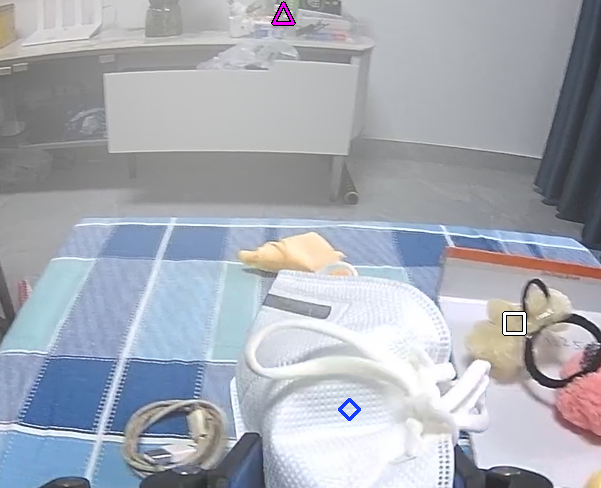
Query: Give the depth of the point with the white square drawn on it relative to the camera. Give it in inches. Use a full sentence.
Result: Seen from the camera, the point with the white square drawn on it lies at a depth of 13.8 inches.
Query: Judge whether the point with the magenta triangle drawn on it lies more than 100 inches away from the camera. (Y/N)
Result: N.
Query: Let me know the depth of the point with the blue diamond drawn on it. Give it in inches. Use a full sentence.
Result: Seen from the camera, the point with the blue diamond drawn on it lies at a depth of 4.9 inches.
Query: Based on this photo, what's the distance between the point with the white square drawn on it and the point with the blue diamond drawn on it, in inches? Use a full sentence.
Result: The 3D distance between the point with the white square drawn on it and the point with the blue diamond drawn on it comes to 10.4 inches.
